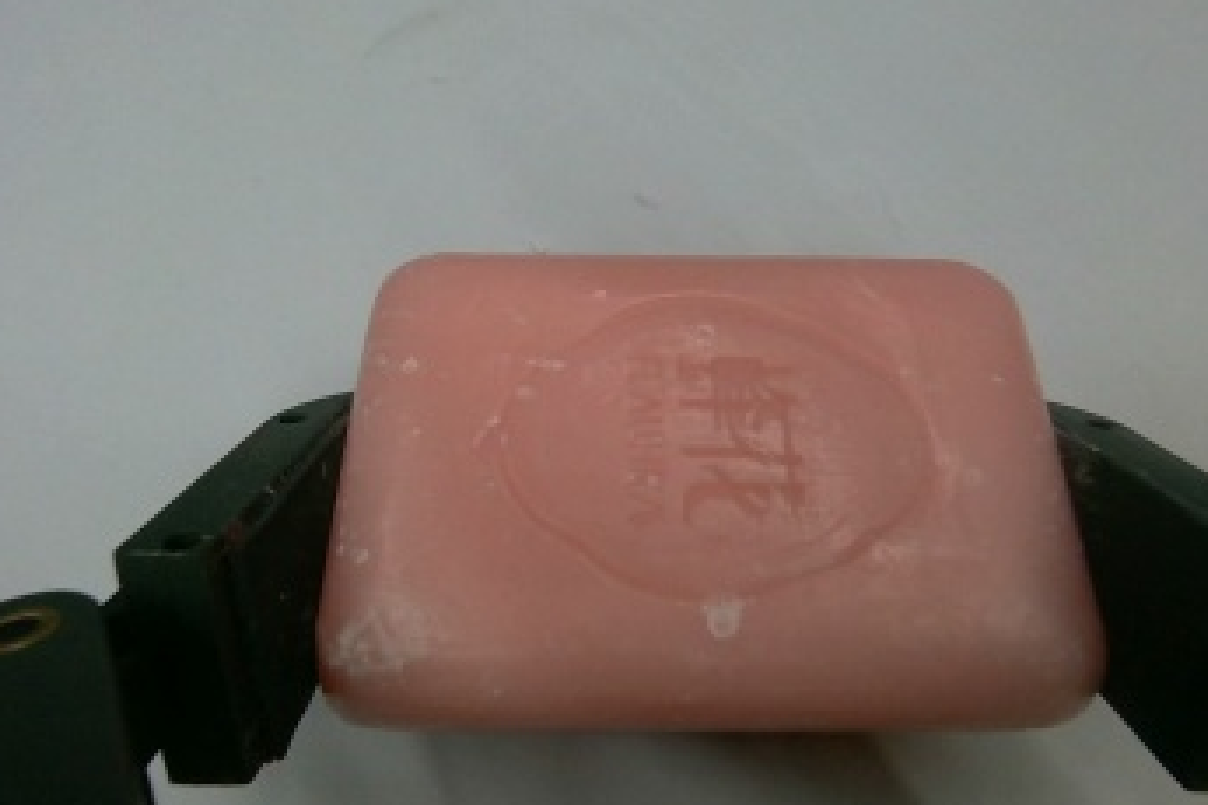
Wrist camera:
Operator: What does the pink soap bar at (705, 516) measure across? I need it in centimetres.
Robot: 4.8
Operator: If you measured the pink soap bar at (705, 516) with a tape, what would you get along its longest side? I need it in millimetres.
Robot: 72
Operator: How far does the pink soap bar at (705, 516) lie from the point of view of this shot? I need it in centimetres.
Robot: 7.2
